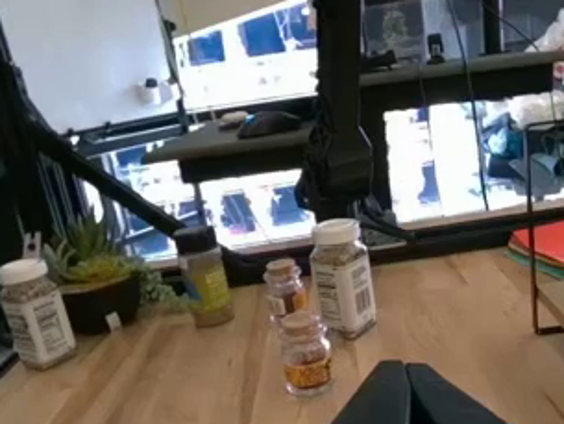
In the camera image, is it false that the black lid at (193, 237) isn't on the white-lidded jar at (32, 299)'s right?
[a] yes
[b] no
a
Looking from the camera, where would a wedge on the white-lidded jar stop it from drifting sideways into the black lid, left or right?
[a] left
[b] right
b
